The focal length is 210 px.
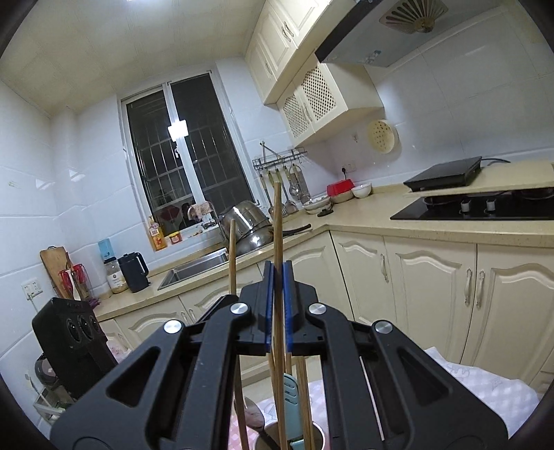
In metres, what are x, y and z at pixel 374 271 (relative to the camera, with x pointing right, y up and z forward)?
(0.440, -0.268, 0.890)

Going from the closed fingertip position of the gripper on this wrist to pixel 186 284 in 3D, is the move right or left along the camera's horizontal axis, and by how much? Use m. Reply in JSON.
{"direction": "left", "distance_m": 0.439}

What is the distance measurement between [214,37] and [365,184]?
169.1cm

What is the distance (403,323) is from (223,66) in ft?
7.34

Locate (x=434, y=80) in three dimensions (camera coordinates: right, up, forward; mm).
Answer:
(781, 667, 704)

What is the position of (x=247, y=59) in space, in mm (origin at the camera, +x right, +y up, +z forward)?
(-284, 1364, 1530)

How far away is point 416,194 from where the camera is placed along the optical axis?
69.3cm

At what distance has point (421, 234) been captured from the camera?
0.58 metres

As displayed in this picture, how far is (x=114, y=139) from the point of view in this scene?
124.0cm

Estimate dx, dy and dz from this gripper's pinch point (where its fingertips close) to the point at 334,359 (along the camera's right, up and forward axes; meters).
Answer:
(0.016, -0.008, -0.077)

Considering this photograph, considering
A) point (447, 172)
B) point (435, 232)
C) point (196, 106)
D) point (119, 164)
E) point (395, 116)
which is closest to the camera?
point (435, 232)

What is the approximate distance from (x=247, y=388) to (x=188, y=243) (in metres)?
1.09

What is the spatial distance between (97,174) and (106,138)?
29.3 cm

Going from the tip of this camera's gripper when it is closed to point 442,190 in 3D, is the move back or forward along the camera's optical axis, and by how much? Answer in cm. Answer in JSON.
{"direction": "forward", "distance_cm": 43.9}

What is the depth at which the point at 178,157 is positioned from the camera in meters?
1.51

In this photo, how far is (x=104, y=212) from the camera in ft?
3.94

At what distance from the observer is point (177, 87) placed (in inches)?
58.42

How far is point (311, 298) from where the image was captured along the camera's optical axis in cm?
9.0

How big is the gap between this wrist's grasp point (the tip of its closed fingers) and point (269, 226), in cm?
112.7

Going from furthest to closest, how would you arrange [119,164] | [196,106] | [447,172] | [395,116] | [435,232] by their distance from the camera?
[196,106], [119,164], [395,116], [447,172], [435,232]

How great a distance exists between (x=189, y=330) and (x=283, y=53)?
56.95 inches

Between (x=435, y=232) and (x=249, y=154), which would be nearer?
(x=435, y=232)

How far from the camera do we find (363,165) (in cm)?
149.1

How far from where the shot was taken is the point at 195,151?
5.094 feet

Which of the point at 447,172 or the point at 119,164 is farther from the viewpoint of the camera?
the point at 119,164

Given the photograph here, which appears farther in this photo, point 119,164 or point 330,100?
point 119,164

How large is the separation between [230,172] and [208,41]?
1.15 metres
